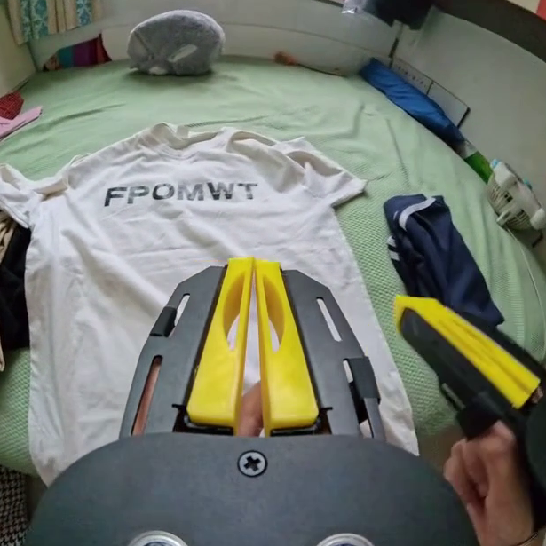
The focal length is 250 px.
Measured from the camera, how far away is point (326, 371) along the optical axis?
7.4 cm

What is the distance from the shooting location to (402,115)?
2.945ft

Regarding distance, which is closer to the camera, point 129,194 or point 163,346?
point 163,346

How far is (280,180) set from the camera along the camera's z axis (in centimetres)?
46.3

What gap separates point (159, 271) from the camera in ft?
1.09

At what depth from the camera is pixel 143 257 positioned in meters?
0.34

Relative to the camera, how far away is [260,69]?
0.93 m

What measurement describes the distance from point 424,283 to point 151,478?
1.332 feet

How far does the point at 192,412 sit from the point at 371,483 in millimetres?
50

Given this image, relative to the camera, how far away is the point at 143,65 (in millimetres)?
725

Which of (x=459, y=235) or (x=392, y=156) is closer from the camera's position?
(x=459, y=235)

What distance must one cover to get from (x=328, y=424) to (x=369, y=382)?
20mm

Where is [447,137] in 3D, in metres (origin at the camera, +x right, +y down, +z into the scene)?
(0.803, -0.612, 0.873)

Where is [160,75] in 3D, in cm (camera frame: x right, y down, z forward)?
(-45.6, -83.1, 77.4)

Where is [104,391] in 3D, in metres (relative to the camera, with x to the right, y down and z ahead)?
(-0.206, 0.147, 0.240)

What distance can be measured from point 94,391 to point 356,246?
0.45 metres

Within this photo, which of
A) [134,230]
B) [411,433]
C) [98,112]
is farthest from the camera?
[98,112]

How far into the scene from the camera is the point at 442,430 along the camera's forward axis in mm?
309

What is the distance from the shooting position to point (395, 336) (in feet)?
1.11

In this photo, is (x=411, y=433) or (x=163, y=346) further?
(x=411, y=433)

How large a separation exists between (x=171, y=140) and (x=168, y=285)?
0.34 metres

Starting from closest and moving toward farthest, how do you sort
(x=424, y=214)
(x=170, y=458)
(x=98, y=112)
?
(x=170, y=458)
(x=424, y=214)
(x=98, y=112)

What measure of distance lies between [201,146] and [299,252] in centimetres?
32.7
